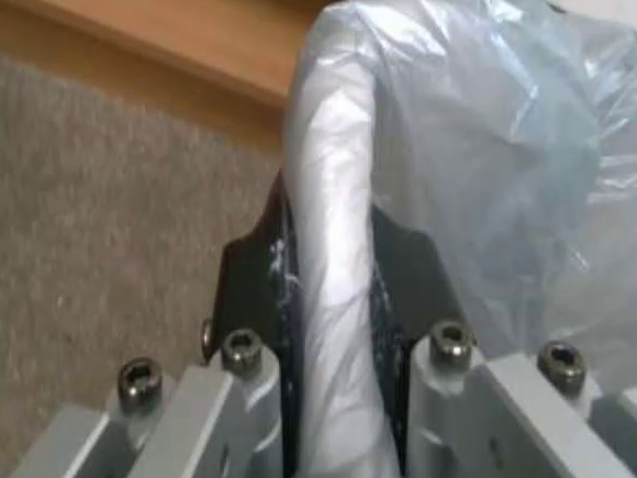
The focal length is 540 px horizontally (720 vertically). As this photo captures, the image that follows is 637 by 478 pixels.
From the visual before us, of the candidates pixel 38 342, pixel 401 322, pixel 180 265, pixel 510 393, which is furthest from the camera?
pixel 180 265

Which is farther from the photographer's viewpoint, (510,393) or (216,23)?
(216,23)

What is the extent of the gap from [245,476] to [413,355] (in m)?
0.034

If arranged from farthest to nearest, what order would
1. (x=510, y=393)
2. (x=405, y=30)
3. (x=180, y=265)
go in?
1. (x=180, y=265)
2. (x=405, y=30)
3. (x=510, y=393)

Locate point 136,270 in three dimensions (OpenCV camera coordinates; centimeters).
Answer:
(-14.0, 1.9, 40.2)

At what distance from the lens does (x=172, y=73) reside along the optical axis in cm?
43.5

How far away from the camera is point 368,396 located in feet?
0.346

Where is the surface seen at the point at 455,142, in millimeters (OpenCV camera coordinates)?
(45, -24, 176)

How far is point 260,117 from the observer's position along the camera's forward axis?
1.565 ft

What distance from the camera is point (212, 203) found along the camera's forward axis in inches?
17.99

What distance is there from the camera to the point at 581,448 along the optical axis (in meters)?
0.072

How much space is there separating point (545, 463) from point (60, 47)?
1.428ft

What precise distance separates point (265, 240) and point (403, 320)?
39 mm

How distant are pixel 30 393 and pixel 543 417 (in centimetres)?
34.4

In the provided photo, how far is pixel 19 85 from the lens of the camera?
0.408 meters

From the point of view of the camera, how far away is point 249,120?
47.8 centimetres

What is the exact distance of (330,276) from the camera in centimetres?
11.4

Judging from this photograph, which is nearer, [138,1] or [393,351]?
[393,351]

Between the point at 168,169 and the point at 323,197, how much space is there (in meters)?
0.353

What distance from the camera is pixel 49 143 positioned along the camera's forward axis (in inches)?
15.91

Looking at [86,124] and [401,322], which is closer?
[401,322]

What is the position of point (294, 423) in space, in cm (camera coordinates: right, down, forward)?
(-0.5, 2.8, 10.8)

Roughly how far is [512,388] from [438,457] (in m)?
0.021
